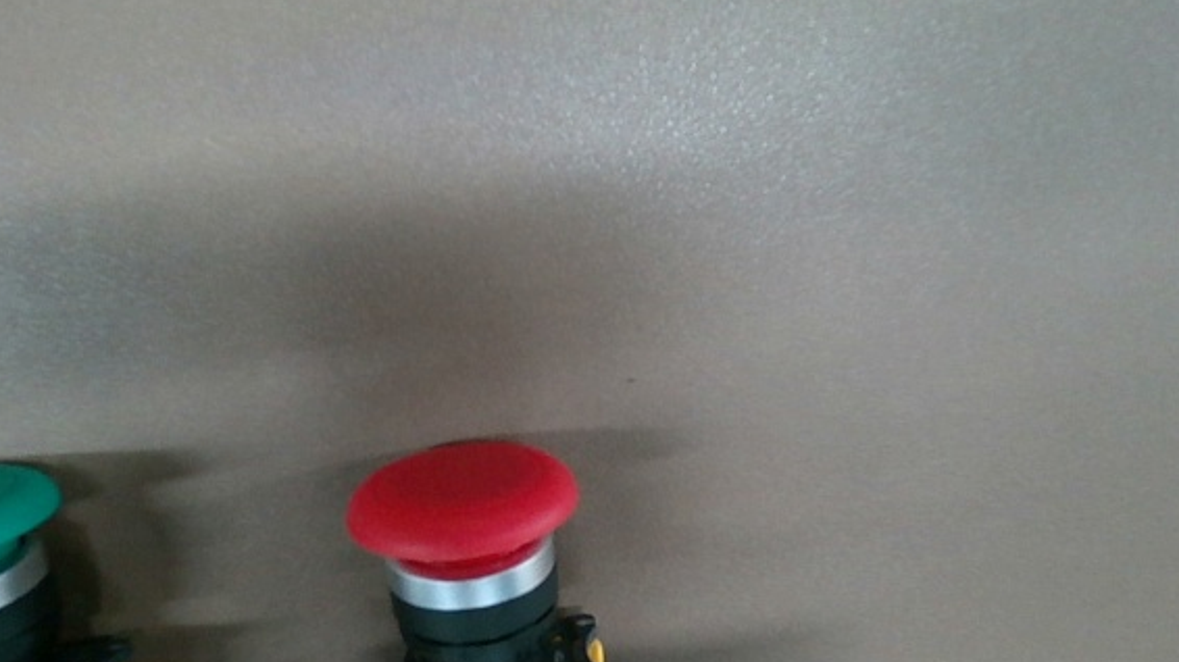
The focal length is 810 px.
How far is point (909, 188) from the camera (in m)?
0.15
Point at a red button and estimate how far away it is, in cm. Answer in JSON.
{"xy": [467, 508], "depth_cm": 13.4}
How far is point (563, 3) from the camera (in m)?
0.14
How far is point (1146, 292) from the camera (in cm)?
15.4
